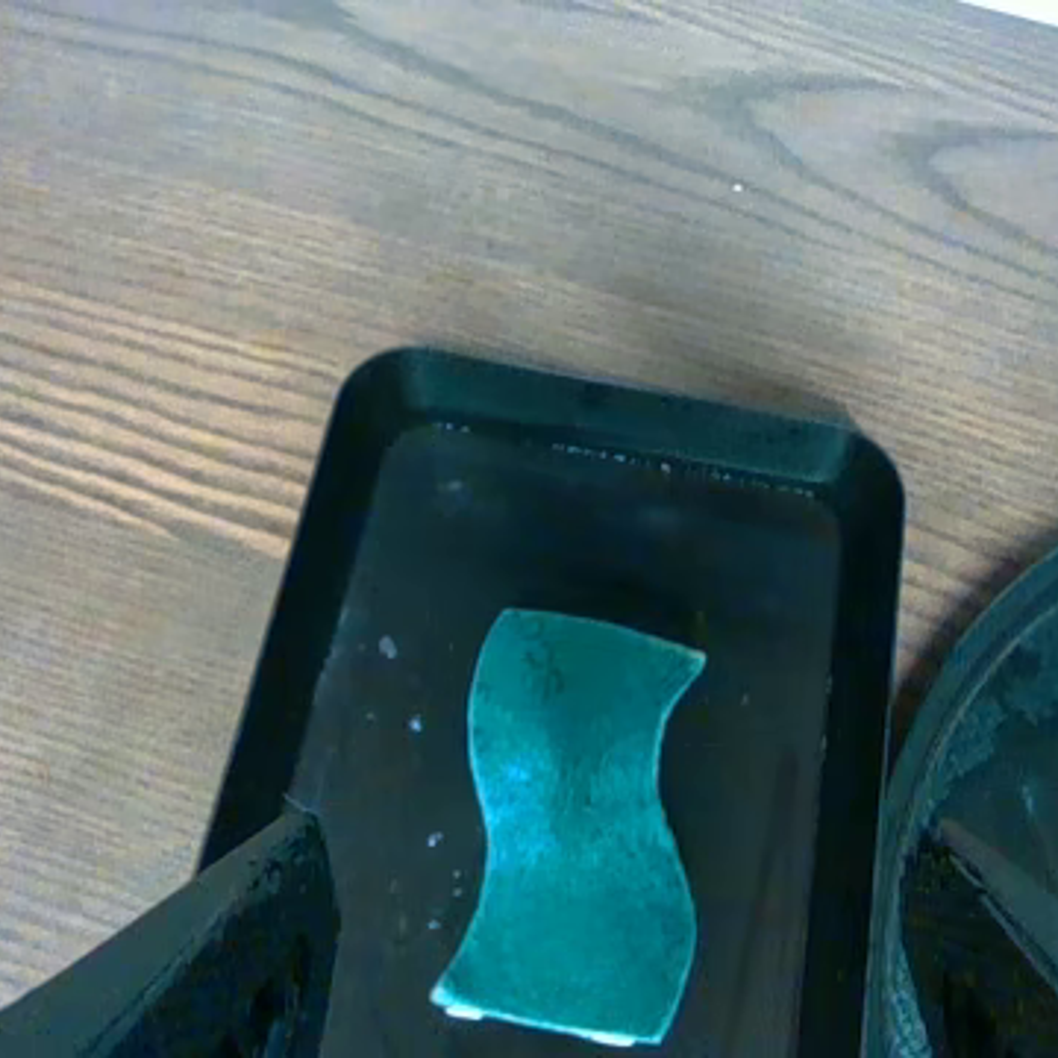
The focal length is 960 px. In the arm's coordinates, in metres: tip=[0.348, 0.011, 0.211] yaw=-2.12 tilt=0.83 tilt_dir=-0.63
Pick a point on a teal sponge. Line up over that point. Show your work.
Teal sponge: at (571, 824)
Spot straight below the gripper: (552, 890)
Error right in the picture ≈ 0.005 m
Error up in the picture ≈ 0.017 m
Picture right, in the arm's axes = (cos(yaw), sin(yaw)) = (cos(-2.12), sin(-2.12)) = (-0.522, -0.853)
Picture up, in the arm's axes = (-sin(yaw), cos(yaw)) = (0.853, -0.522)
Move = error right · picture right + error up · picture up = 0.005 · (-0.522, -0.853) + 0.017 · (0.853, -0.522) = (0.012, -0.013) m
Goal = tip + move = (0.348, 0.011) + (0.012, -0.013) = (0.360, -0.002) m
Length of the move = √(0.012² + (-0.013)²) = 0.018 m
Lined up before the move (within 0.02 m)? 0.018 < 0.02, so yes
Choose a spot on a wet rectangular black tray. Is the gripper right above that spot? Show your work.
Wet rectangular black tray: at (365, 559)
Spot straight below the gripper: (552, 890)
Error right in the picture ≈ -0.067 m
Error up in the picture ≈ 0.106 m
Picture right, in the arm's axes = (cos(yaw), sin(yaw)) = (cos(-2.12), sin(-2.12)) = (-0.522, -0.853)
Picture up, in the arm's axes = (-sin(yaw), cos(yaw)) = (0.853, -0.522)
Move = error right · picture right + error up · picture up = -0.067 · (-0.522, -0.853) + 0.106 · (0.853, -0.522) = (0.125, 0.002) m
Goal = tip + move = (0.348, 0.011) + (0.125, 0.002) = (0.473, 0.013) m
Length of the move = √(0.125² + 0.002²) = 0.125 m
Lined up (within 0.02 m)? 0.125 ≥ 0.02, so no
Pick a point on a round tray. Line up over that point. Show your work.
Round tray: at (1056, 630)
Spot straight below the gripper: (552, 890)
Error right in the picture ≈ 0.175 m
Error up in the picture ≈ 0.087 m
Picture right, in the arm's axes = (cos(yaw), sin(yaw)) = (cos(-2.12), sin(-2.12)) = (-0.522, -0.853)
Picture up, in the arm's axes = (-sin(yaw), cos(yaw)) = (0.853, -0.522)
Move = error right · picture right + error up · picture up = 0.175 · (-0.522, -0.853) + 0.087 · (0.853, -0.522) = (-0.017, -0.195) m
Goal = tip + move = (0.348, 0.011) + (-0.017, -0.195) = (0.331, -0.184) m
Length of the move = √((-0.017)² + (-0.195)²) = 0.196 m
Lined up before the move (within 0.02 m)? 0.196 ≥ 0.02, so no
